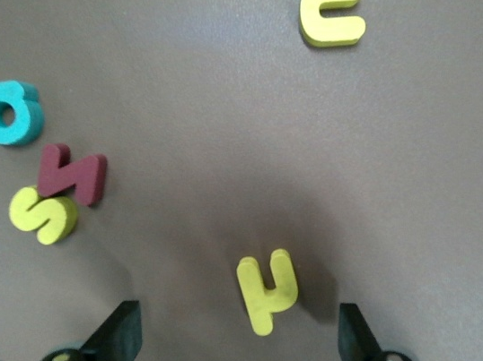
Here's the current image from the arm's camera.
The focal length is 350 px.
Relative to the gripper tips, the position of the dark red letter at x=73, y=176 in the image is higher.
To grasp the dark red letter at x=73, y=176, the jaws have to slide left.
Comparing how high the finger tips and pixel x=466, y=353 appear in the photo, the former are higher.
